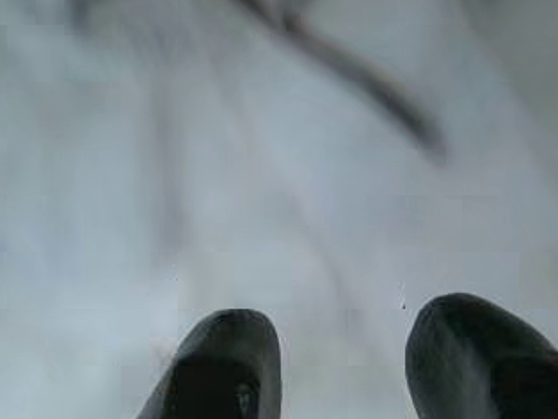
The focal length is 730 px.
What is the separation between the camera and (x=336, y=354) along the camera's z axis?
0.82m

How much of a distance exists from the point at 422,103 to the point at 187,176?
32.8 centimetres

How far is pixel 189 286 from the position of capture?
917 mm

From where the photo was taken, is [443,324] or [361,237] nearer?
[443,324]

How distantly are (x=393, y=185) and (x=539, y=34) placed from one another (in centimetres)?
27.0

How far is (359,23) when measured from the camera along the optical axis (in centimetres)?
101.7

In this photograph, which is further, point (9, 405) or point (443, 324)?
point (9, 405)

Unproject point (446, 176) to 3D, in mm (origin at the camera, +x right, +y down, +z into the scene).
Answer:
(206, -39, 885)

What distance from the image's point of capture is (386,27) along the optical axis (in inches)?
39.36

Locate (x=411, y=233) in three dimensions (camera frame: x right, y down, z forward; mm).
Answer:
(160, 30, 867)

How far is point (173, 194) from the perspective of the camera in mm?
992

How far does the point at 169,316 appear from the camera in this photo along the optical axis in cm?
90.5

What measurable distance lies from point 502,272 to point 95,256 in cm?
53.6

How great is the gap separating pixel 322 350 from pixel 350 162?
0.25 meters

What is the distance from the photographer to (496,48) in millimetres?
935

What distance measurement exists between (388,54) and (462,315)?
923 millimetres

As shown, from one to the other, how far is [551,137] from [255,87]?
404 mm

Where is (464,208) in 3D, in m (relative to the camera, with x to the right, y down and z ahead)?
(0.223, 0.000, 0.864)

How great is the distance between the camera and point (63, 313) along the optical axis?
96.1 cm

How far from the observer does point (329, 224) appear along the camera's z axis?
89.8cm

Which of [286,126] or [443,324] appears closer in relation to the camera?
[443,324]
